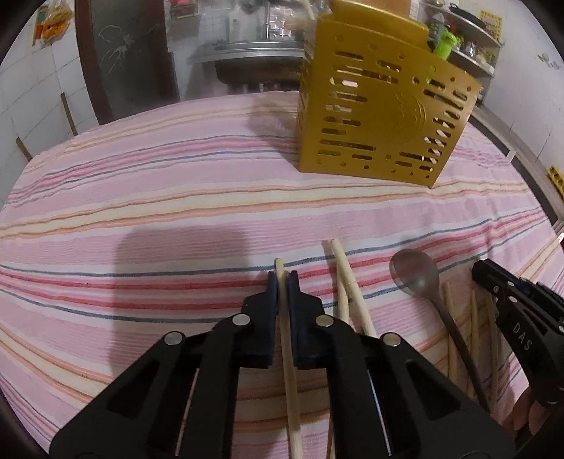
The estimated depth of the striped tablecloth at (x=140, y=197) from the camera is 15.6 centimeters.
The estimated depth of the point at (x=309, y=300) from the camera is 9.3 centimeters.
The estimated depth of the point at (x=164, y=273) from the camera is 12.2 centimeters.
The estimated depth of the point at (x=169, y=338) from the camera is 6.4 centimeters.
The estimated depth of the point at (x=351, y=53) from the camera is 10.3 centimeters.
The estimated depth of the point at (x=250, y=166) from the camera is 18.5 centimeters.
